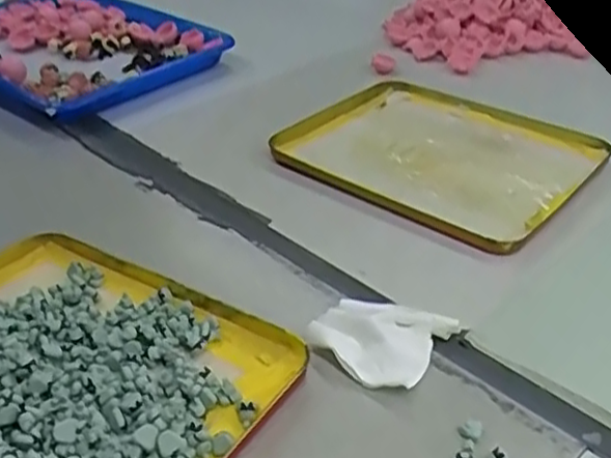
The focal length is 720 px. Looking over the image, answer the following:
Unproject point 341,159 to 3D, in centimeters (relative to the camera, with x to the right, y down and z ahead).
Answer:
(3.2, -6.1, 63.5)

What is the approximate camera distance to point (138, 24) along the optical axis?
2.792 feet

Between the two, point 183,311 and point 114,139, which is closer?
point 183,311

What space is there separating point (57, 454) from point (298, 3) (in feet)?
3.295

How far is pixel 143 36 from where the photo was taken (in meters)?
0.849

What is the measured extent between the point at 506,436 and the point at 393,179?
0.266 metres

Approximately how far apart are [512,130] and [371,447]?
0.382 metres

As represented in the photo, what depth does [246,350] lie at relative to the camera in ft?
1.461

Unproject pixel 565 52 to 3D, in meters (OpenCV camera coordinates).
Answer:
(0.307, -0.209, 0.851)

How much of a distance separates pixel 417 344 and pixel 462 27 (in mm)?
518

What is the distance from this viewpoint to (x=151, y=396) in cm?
39.7

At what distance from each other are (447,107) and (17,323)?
1.427 ft

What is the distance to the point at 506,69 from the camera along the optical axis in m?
0.811

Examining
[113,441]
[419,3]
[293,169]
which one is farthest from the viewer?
[419,3]

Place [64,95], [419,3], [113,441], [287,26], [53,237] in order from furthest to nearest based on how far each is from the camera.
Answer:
1. [287,26]
2. [419,3]
3. [64,95]
4. [53,237]
5. [113,441]

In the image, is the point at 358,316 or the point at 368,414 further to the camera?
the point at 358,316

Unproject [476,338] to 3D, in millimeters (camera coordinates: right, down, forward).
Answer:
(108, 69, 454)

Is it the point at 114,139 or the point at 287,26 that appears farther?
the point at 287,26

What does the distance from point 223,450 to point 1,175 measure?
52.6 centimetres

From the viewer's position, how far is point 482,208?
1.841 feet

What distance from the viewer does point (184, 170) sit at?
2.091 feet

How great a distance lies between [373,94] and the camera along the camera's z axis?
0.732 metres

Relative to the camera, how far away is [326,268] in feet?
1.687
